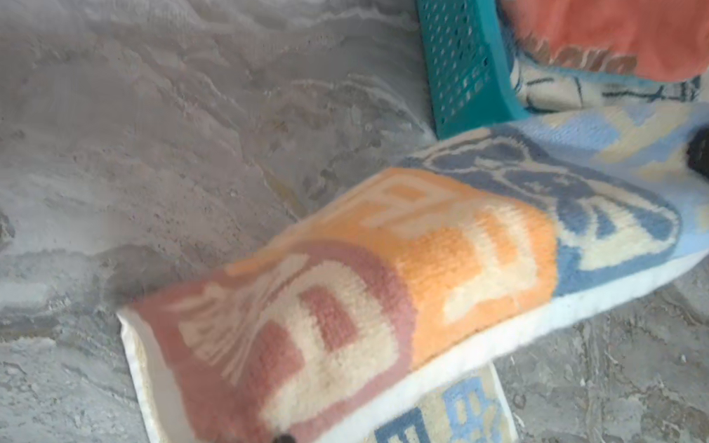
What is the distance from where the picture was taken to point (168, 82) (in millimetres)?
319

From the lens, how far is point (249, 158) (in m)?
0.339

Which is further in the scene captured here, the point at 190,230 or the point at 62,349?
the point at 190,230

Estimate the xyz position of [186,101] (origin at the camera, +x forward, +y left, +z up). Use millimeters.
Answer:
(323, 123, 81)

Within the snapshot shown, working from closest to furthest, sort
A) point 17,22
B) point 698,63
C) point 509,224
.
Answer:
point 509,224
point 17,22
point 698,63

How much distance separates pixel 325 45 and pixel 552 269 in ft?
1.015

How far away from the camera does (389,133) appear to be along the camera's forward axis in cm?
41.1

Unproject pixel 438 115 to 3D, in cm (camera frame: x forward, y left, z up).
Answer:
(42.5, -6.8, 8.6)

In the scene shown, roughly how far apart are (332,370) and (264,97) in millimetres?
292

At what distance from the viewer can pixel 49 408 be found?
242 mm

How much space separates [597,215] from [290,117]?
9.89 inches

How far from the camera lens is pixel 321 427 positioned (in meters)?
0.096

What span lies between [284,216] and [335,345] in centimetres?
25.0

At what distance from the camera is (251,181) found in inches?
13.22

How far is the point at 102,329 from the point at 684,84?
1.773 ft

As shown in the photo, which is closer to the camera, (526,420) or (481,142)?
(481,142)

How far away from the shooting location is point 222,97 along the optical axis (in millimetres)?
339

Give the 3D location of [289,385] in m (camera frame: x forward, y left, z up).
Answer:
(0.092, 0.013, -0.030)

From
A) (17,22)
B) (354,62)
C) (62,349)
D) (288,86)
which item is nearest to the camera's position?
(62,349)

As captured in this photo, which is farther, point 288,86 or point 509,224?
point 288,86

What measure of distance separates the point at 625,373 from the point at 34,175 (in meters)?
0.512

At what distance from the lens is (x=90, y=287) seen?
265 mm

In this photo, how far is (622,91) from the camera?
19.94 inches
